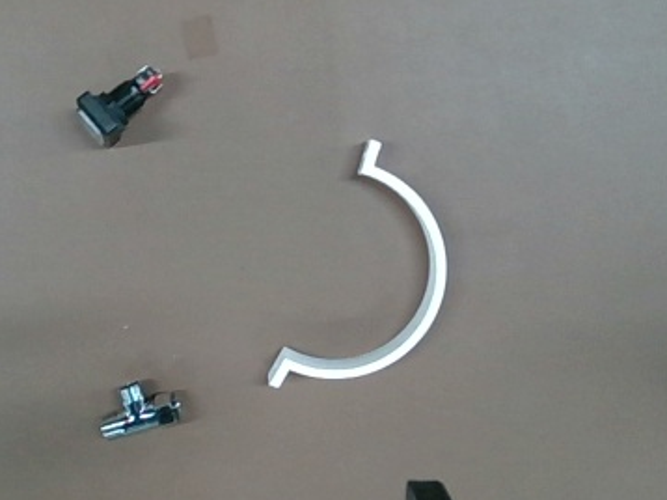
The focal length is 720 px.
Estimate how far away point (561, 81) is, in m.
0.523
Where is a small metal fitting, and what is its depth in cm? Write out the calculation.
Pixel: (144, 411)
Opposite edges: (132, 382), (144, 429)
Apparent size = √((144 − 132)² + (429 − 382)²) = 49 px
Real size ≈ 3.6 cm
Depth = focal length × real size / apparent size = 720 × 3.6 / 49 = 52.9 cm
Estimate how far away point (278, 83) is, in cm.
52.8
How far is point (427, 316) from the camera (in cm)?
52.2
